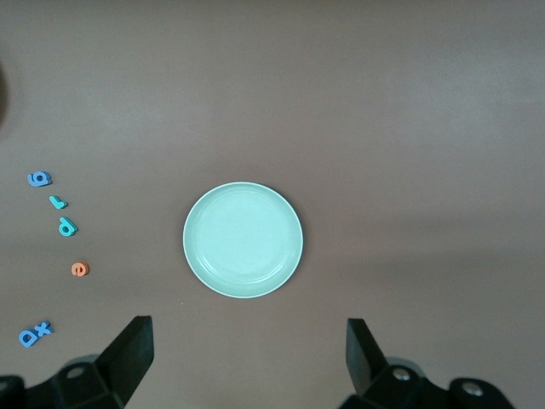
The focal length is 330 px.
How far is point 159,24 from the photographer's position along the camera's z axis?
0.517 metres

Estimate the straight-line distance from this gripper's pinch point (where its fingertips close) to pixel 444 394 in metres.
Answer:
0.089

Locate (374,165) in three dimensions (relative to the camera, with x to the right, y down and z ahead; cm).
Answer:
(16.4, -6.6, 54.2)

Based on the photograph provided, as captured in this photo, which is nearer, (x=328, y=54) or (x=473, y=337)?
(x=328, y=54)

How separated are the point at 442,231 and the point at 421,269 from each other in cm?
7.4

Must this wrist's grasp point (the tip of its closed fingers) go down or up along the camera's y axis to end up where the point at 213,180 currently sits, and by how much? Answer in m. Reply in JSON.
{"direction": "up", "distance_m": 0.103}

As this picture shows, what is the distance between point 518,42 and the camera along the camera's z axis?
1.662ft

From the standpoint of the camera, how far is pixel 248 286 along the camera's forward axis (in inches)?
22.48

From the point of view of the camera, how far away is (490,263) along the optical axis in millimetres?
562

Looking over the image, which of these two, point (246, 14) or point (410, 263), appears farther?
point (410, 263)

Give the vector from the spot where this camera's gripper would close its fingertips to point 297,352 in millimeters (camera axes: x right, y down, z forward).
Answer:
(53, 208, 436)

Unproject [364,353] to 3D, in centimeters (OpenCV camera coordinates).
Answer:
(3.3, 5.3, 11.9)

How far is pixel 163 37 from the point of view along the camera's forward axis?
520 mm

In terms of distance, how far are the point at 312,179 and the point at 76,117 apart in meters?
0.408

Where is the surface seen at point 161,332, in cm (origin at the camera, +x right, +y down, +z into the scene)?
(-20.8, 23.3, 60.3)

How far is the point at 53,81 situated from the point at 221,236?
1.234 ft

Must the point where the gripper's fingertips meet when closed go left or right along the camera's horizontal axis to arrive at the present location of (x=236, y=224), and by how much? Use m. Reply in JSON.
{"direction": "left", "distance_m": 0.054}

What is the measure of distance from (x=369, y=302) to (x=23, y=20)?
2.416 feet

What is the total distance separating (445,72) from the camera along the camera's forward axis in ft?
1.692

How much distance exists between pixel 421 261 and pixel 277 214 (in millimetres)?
263

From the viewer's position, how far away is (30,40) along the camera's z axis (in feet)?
1.729

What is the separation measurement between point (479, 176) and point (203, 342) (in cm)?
55.9

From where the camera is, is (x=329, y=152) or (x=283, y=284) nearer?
(x=329, y=152)

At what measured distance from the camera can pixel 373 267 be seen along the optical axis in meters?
0.570

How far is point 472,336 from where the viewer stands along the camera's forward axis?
1.913 feet
